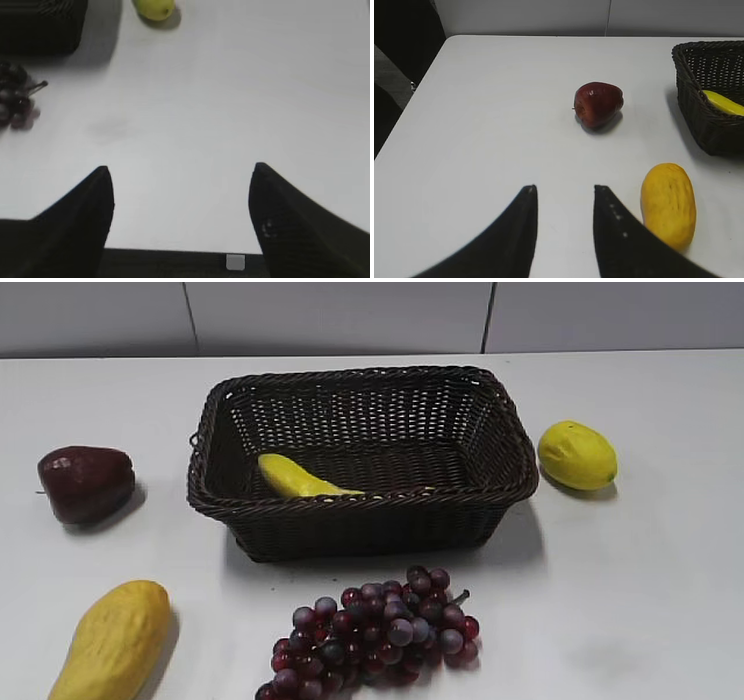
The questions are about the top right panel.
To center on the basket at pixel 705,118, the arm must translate right.
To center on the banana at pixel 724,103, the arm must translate right.
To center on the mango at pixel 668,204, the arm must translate right.
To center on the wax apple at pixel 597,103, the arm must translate right.
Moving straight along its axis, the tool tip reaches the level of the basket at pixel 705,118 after 237 mm.
